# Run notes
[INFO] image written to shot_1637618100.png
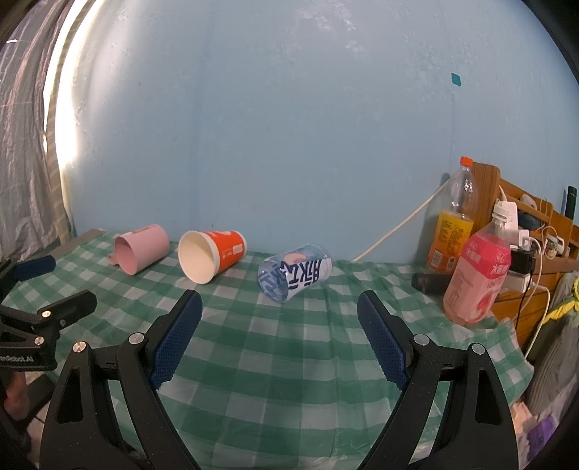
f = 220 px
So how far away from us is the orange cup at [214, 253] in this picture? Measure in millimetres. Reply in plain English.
It's 322 mm away.
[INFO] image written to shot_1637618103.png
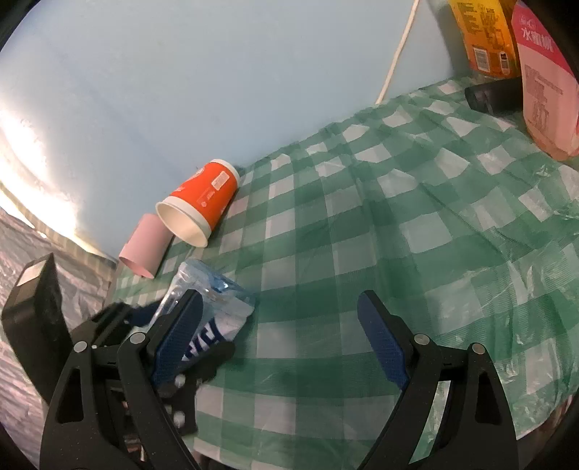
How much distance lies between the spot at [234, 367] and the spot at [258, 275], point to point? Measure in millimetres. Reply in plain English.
My estimate is 91 mm.
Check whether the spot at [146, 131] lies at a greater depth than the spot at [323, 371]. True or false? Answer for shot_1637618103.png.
true
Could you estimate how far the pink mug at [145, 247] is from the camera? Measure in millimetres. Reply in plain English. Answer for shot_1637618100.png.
About 336 mm from the camera.
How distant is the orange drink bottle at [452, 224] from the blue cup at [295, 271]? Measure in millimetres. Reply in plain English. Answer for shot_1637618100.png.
Best guess: 335 mm.
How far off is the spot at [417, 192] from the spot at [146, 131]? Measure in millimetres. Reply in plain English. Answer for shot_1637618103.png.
Roughly 402 mm in a straight line.
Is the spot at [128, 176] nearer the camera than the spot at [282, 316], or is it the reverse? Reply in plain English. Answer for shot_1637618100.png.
The spot at [282, 316] is the nearer one.
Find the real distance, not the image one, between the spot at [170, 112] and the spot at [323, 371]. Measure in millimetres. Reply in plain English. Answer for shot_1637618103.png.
Close to 384 mm.
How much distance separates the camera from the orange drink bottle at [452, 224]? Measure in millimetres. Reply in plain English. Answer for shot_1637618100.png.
It's 350 mm away.
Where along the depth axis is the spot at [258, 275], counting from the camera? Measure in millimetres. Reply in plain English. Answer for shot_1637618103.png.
213 mm from the camera.
